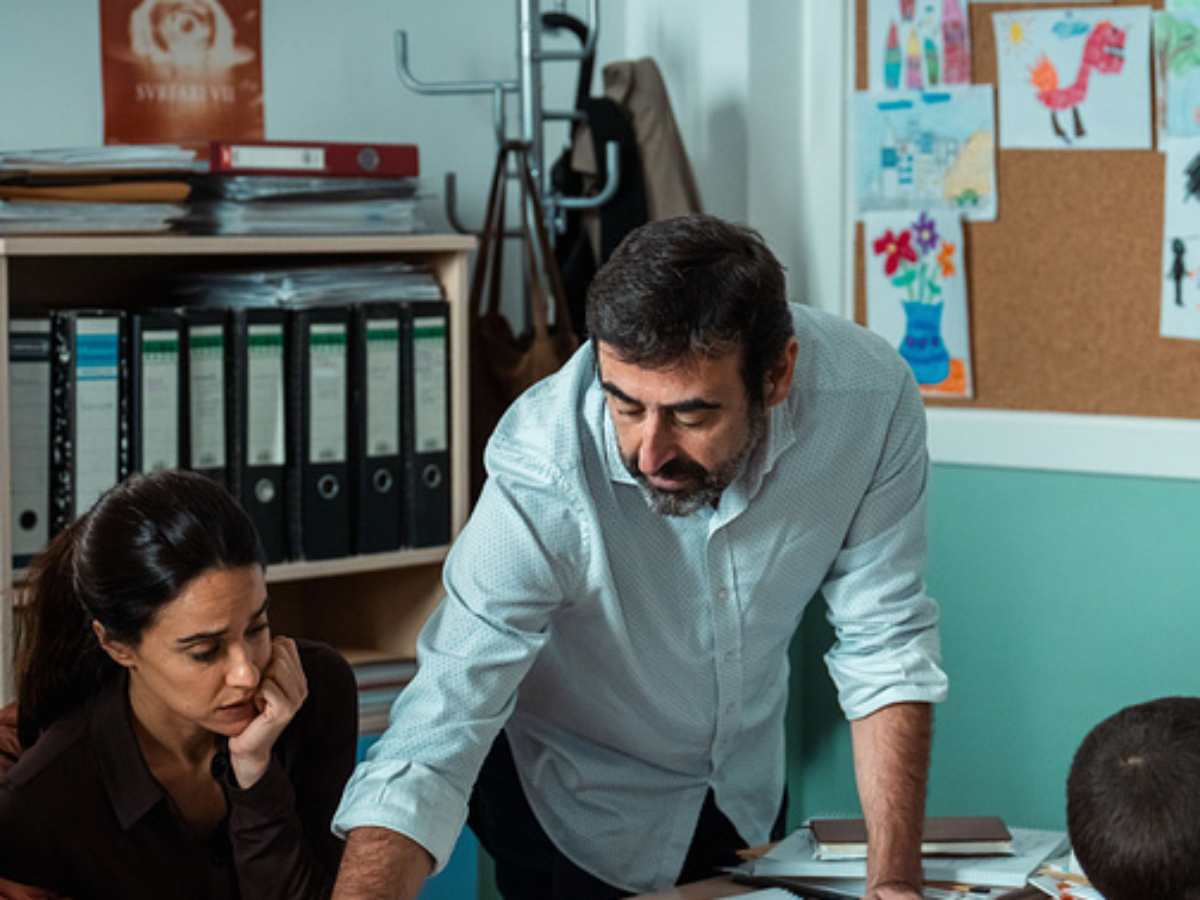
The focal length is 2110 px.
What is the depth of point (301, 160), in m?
3.070
